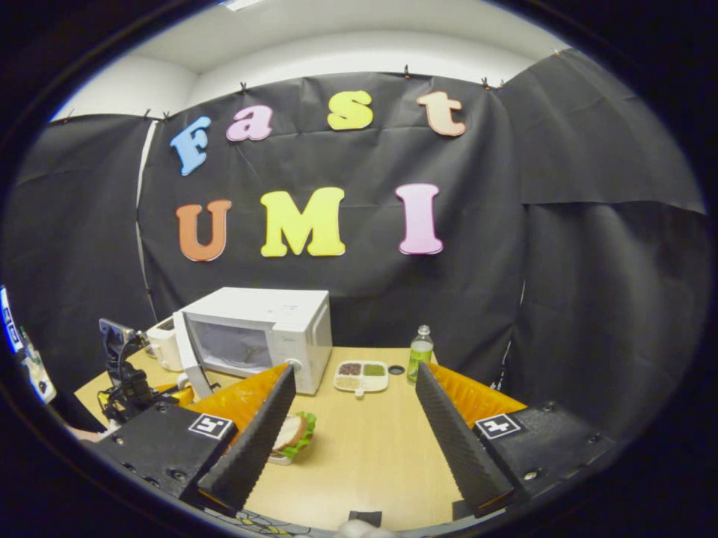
| farther target (the point at (x=317, y=267), the microwave near (x=271, y=324)) | point at (x=317, y=267) |
| closer: the bread near (x=292, y=433) or the point at (x=313, y=164) | bread near (x=292, y=433) |
| range to the point at (x=265, y=117) (inches) | 34.0 |
